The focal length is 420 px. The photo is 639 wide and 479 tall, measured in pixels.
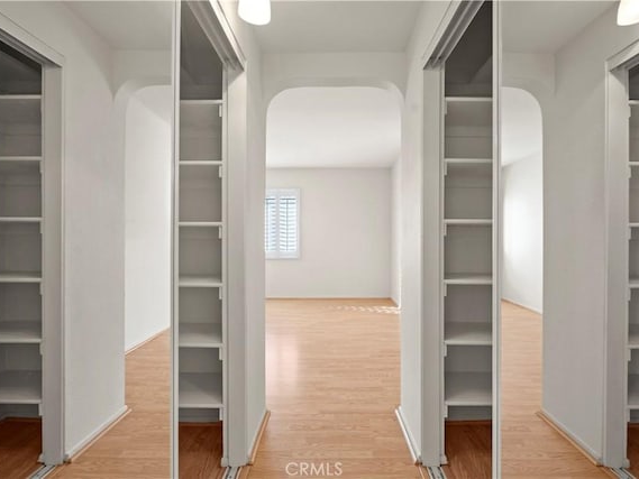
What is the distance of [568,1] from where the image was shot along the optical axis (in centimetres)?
77

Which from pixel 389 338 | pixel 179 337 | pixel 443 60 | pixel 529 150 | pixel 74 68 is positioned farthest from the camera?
pixel 389 338

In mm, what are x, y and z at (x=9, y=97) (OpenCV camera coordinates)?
(-350, -161, 482)

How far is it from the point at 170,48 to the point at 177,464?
1312 mm

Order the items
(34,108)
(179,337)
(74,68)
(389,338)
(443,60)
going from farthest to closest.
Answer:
(389,338), (443,60), (179,337), (74,68), (34,108)

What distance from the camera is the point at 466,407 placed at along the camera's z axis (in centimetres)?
209

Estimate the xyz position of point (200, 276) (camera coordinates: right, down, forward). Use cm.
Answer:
(-49, 15, 174)

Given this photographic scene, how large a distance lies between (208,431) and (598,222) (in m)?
1.92

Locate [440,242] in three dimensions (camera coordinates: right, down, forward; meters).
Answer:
(0.63, 0.02, 2.17)

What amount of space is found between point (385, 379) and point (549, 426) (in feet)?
9.35

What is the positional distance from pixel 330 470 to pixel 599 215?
80.3 inches

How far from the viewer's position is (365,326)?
20.0 ft

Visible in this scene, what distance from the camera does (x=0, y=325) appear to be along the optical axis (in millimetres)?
484

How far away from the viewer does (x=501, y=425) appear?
1228 mm

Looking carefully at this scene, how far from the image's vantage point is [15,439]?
0.51 meters

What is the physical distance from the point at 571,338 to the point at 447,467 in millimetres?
1698

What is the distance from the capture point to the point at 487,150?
179cm

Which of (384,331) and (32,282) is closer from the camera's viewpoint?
(32,282)

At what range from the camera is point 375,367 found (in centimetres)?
402

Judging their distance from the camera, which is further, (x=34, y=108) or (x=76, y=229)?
(x=76, y=229)

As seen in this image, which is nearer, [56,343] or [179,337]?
[56,343]

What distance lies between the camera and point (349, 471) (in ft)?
7.28

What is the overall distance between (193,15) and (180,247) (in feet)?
3.08
